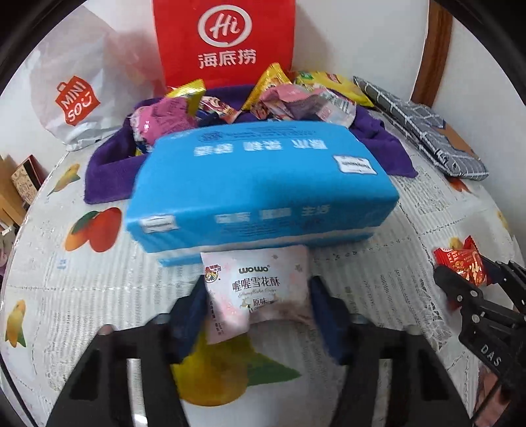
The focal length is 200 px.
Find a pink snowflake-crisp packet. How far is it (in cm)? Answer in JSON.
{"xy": [258, 285], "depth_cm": 10.4}
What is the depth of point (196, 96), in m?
0.171
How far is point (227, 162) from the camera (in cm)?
10.1
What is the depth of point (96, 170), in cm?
14.7
